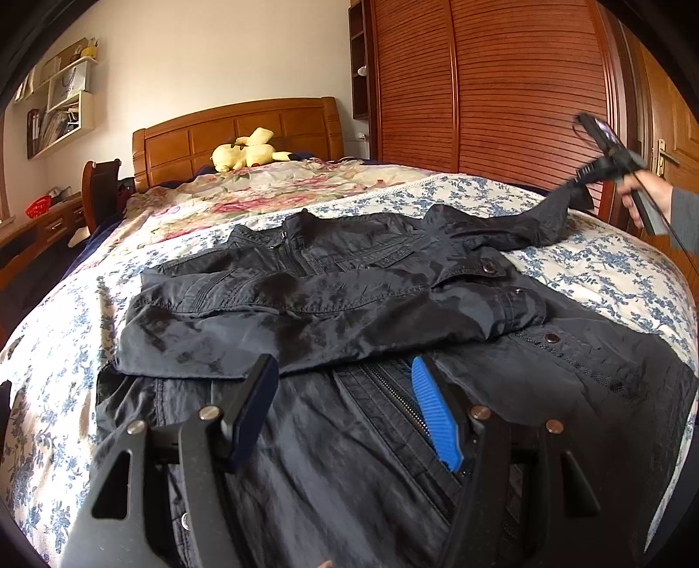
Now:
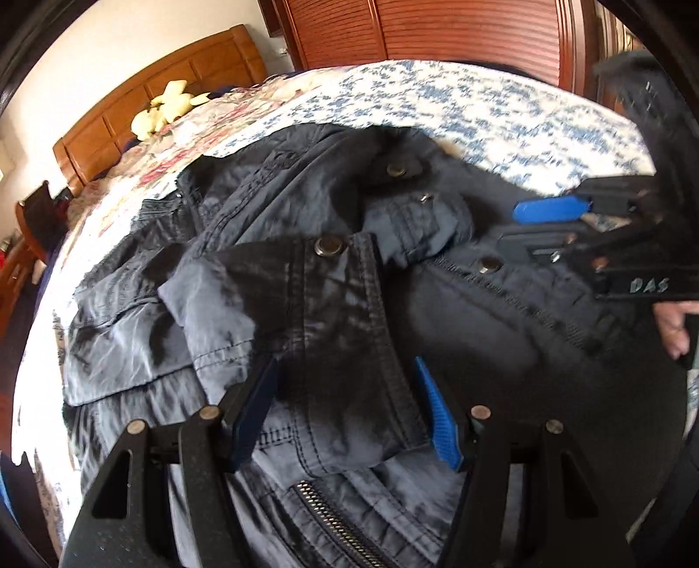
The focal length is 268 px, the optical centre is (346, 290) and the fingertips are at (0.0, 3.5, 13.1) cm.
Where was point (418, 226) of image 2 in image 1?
[515, 306]
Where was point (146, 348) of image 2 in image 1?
[268, 349]
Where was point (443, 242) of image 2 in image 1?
[527, 321]
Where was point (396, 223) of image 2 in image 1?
[501, 301]
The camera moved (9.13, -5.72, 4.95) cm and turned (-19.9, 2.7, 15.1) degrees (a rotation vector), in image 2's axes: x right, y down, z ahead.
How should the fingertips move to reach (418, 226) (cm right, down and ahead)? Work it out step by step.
Match in image 1: (515, 306)
Lens distortion: too large to triangulate
Depth ≈ 15.7 cm
Right of the camera ≈ 4.4 cm
Down from the camera ≈ -3.9 cm
Offset = (right, down, depth) - fingertips = (4.4, -3.9, 15.7) - (0.0, 3.5, 13.1) = (4.4, -7.4, 2.6) cm
Between the fingers? no
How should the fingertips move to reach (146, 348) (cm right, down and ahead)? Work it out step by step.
Match in image 1: (268, 349)
Lens distortion: too large to triangulate
Depth ≈ 16.9 cm
Right of the camera ≈ -16.2 cm
Down from the camera ≈ 4.7 cm
Offset = (right, down, depth) - fingertips = (-16.2, 4.7, 16.9) - (0.0, 3.5, 13.1) = (-16.2, 1.2, 3.8) cm
Between the fingers? no
